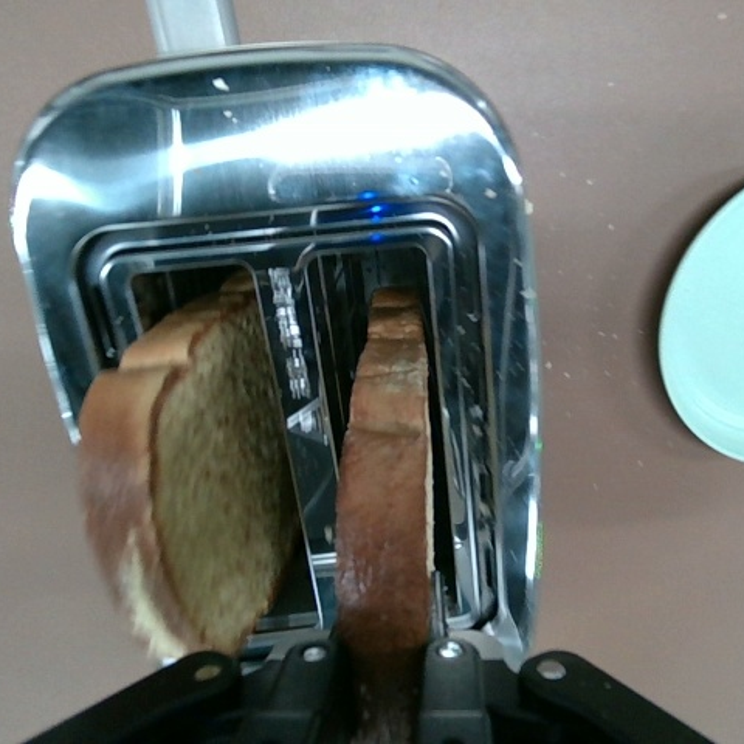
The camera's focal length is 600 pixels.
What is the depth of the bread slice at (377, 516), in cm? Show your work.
Actual span ≈ 2.0 cm
Edges: (337, 516), (431, 516)
Apparent span = 431 − 337 = 94 px
Depth = focal length × actual span ÷ apparent span = 600 × 2.0 ÷ 94 = 12.8 cm
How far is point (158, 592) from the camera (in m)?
0.16
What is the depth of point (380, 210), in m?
0.17
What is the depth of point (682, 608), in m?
0.47
